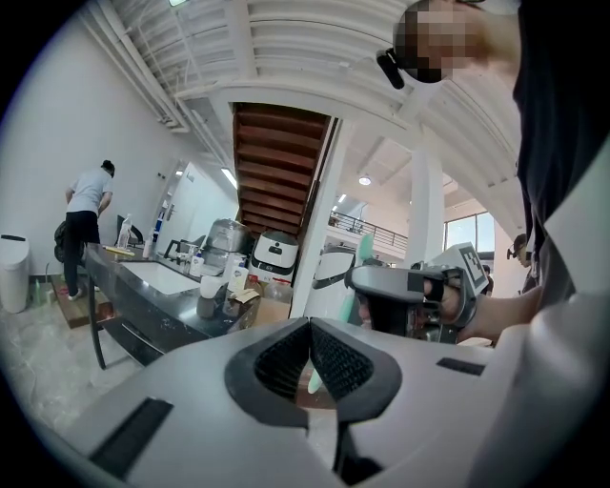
Input: Which of point (281, 305) or point (188, 220) is the shorter distance from the camera? Reply in plain English.
Output: Point (281, 305) is in front.
Input: Roughly how far is point (188, 220) from point (290, 207) in the actual scene? No need to be exact. Reply in plain English.
Output: I'd say 2.4 m.
Input: whats closer to the camera point (408, 310) or point (400, 250)
Reply in plain English.
Output: Point (408, 310) is closest.
Input: Which one is more distant from the lens: point (290, 207) or point (419, 306)? Reply in plain English.
Output: Point (290, 207) is further.
Input: Point (408, 310) from point (281, 305), distance? No need to be exact. Reply in plain English.
Output: Just about 1.0 m.
Input: How far does point (385, 165) lie from the point of view of this shot? No need to be exact. Reply in plain English.
Output: 5.1 m, roughly.
